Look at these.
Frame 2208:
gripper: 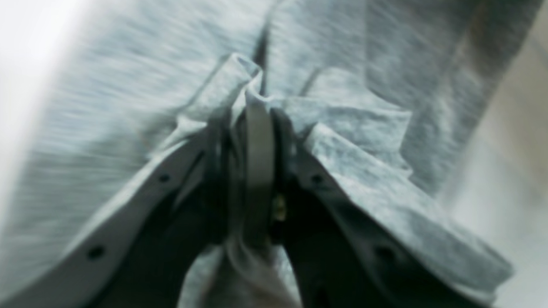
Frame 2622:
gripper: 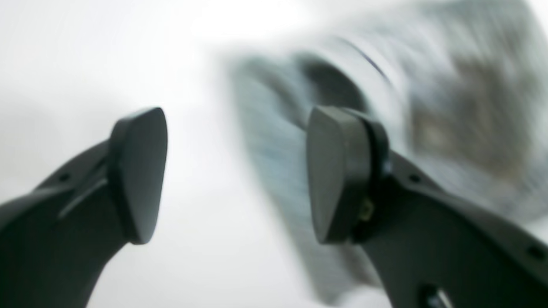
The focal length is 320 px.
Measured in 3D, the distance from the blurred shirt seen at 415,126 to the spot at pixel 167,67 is 17.1 cm.
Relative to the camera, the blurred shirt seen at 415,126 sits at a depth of 22.9 cm.
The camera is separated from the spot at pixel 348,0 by 22.9 cm.
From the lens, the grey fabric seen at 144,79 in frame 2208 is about 11.8 cm away.
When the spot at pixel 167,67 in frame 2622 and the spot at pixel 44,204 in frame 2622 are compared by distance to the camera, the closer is the spot at pixel 44,204 in frame 2622.
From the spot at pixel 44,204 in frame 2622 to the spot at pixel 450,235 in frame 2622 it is 8.3 cm.
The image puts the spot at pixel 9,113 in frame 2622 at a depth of 17.0 cm.
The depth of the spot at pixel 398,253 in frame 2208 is 6.3 cm.
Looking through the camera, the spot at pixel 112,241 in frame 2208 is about 6.1 cm away.
